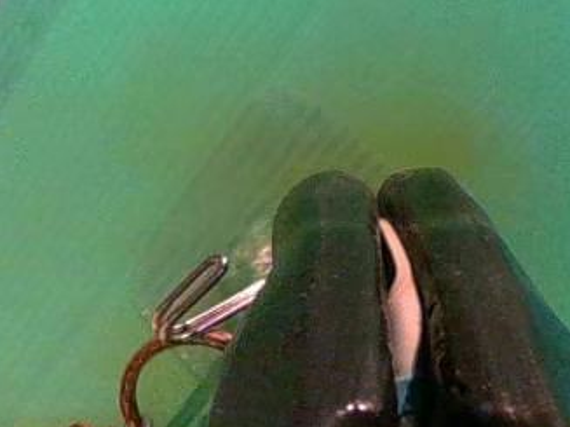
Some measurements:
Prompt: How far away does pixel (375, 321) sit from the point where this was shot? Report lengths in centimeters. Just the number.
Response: 6.7

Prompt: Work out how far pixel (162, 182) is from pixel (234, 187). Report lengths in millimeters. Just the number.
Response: 15

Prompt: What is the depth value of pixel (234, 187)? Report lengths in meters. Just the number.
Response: 0.134

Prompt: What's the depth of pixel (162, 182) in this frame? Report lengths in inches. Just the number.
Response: 5.5

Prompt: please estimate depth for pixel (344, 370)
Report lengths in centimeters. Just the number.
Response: 6.2

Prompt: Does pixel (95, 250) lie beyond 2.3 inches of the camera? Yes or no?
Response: yes

